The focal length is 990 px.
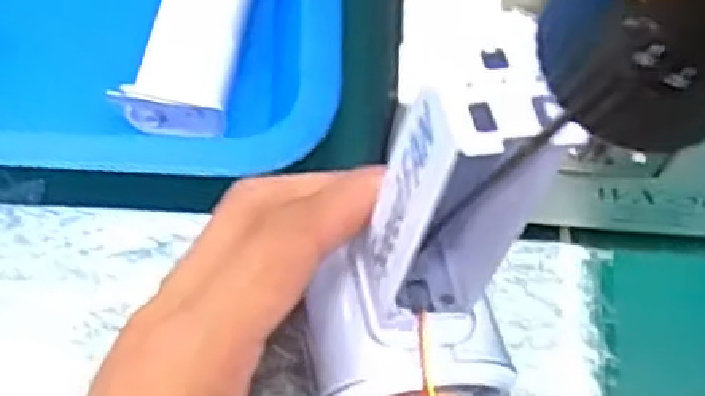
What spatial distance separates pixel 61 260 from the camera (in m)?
0.34

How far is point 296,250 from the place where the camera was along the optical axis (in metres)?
0.26

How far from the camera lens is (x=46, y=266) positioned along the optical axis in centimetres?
33.4

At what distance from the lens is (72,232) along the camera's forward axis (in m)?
0.34

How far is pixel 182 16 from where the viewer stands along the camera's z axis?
354 millimetres

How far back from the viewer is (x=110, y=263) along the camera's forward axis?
0.34m

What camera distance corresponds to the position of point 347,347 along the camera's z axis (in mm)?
284

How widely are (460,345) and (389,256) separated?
0.03 metres

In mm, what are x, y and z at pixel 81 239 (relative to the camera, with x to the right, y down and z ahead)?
(-95, 15, 339)

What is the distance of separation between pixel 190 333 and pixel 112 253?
0.10 m

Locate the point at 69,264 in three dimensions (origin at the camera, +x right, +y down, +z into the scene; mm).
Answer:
(-98, 24, 335)

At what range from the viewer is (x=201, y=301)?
25.3 cm

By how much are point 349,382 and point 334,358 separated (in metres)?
0.01

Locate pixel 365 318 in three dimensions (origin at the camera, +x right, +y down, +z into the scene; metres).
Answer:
(0.003, 0.033, 0.281)

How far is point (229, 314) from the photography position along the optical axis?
0.25 m
